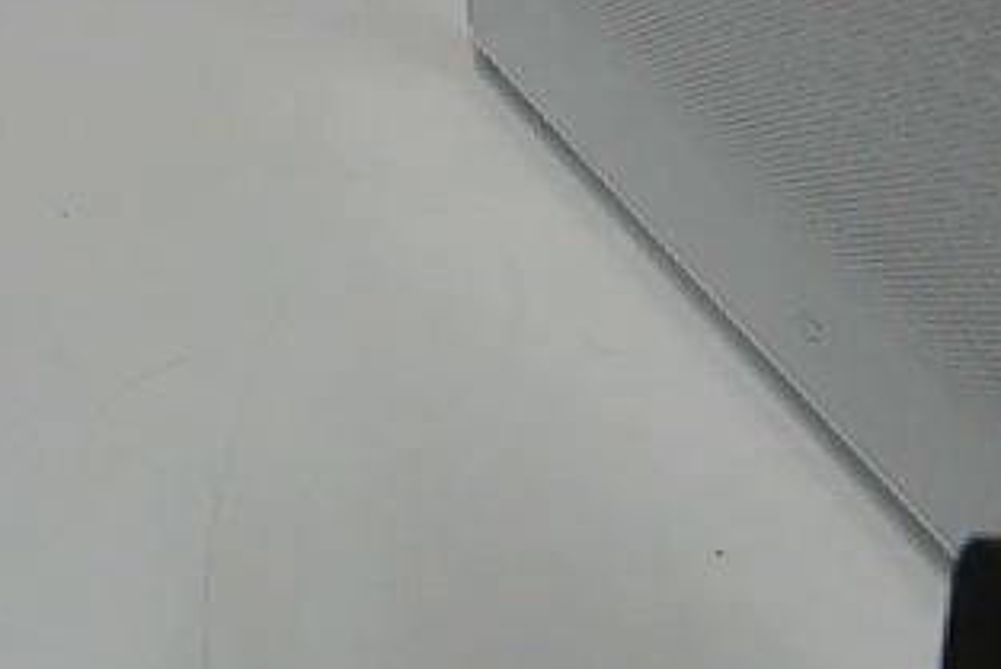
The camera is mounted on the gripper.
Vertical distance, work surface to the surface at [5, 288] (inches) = 0.0
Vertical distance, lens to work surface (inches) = 13.6
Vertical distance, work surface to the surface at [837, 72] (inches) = 4.2
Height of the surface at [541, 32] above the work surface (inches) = 1.6
